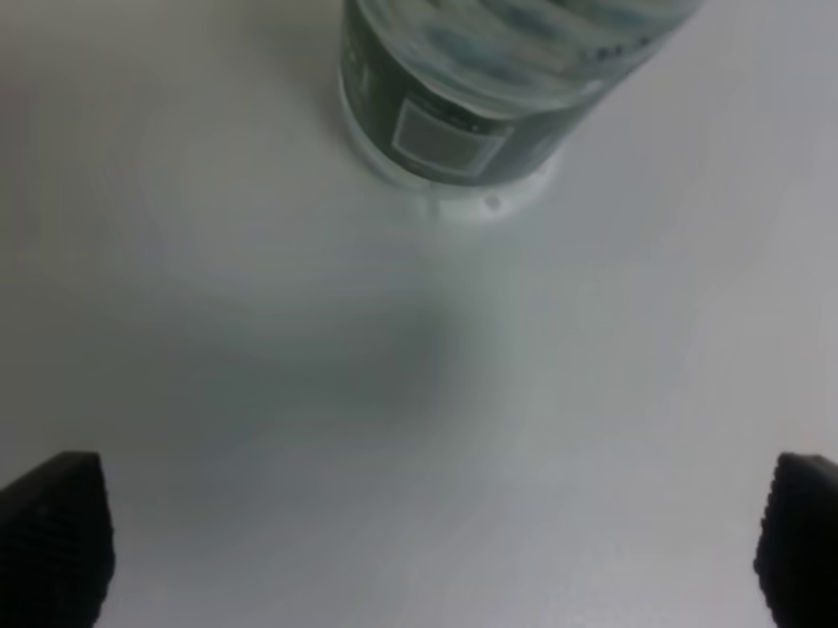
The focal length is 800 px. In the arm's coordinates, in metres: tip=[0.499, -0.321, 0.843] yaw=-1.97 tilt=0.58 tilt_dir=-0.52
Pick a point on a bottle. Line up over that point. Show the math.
Bottle: at (464, 92)
Where the gripper would land: (391, 490)
Offset right in the picture ≈ 0.004 m
Offset up in the picture ≈ 0.068 m
Picture right, in the arm's axes = (cos(yaw), sin(yaw)) = (cos(-1.97), sin(-1.97)) = (-0.389, -0.921)
Picture up, in the arm's axes = (-sin(yaw), cos(yaw)) = (0.921, -0.389)
Move = offset right * picture right + offset up * picture up = 0.004 * (-0.389, -0.921) + 0.068 * (0.921, -0.389) = (0.061, -0.030) m
New position = tip + move = (0.499, -0.321) + (0.061, -0.030) = (0.560, -0.351) m
Distance to move = sqrt(0.061^2 + (-0.030)^2) = 0.068 m
Lined up before moving (within 0.02 m)? 0.068 >= 0.02, so no
